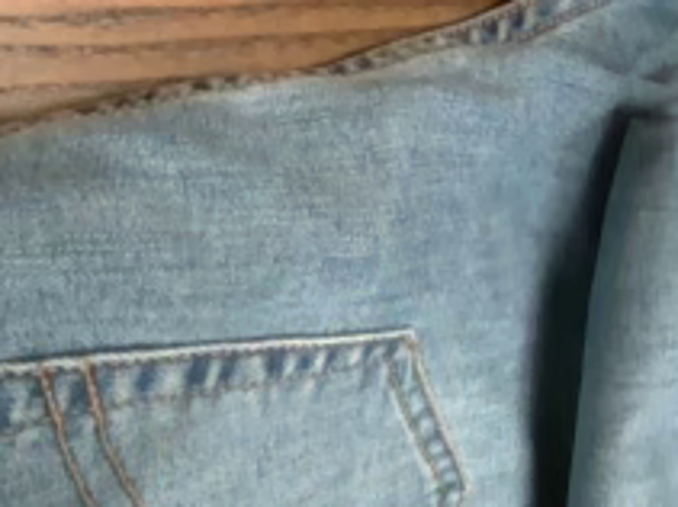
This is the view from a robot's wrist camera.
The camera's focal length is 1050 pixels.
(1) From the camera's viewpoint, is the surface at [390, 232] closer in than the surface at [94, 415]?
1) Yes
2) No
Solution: 2
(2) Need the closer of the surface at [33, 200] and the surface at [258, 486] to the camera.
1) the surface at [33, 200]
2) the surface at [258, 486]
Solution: 1
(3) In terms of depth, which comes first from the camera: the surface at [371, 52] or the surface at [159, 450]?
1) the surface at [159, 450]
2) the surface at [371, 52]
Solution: 1
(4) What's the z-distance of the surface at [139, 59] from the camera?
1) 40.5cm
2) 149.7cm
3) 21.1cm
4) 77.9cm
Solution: 3
